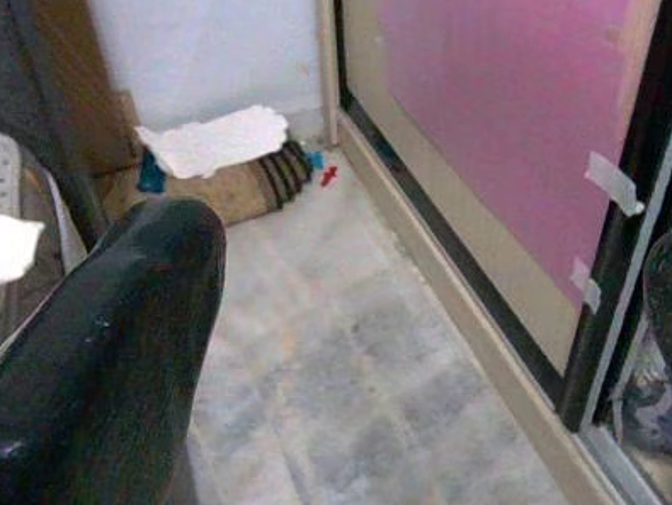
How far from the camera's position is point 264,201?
126.2 cm

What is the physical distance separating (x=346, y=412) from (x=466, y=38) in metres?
0.527

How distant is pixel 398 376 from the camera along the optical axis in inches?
39.74

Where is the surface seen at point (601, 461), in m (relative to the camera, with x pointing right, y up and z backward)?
(0.309, -0.244, -0.799)

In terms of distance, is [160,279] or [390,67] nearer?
[160,279]

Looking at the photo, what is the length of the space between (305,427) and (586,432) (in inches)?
14.61

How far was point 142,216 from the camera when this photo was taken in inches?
3.58

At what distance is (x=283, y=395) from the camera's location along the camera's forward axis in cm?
100.7

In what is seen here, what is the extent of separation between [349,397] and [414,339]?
0.450 ft

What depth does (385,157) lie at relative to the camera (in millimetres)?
1241

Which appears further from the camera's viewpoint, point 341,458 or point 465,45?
point 341,458

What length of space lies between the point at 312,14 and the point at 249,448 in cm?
79.2

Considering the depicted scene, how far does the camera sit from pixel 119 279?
2.96 inches

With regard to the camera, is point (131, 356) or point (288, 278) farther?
point (288, 278)

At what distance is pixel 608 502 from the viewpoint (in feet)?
2.550

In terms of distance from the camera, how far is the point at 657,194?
1.884 feet

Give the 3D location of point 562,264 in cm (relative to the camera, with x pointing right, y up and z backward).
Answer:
(24.9, -1.3, -74.6)

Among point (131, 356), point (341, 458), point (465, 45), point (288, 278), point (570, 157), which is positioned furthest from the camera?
point (288, 278)

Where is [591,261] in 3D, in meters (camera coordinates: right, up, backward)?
(0.259, -0.009, -0.685)

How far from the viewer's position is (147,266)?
0.078 m

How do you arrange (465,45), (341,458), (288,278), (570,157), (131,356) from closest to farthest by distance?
(131,356)
(570,157)
(465,45)
(341,458)
(288,278)

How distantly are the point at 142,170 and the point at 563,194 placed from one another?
0.803 metres

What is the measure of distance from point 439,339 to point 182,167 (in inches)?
21.76
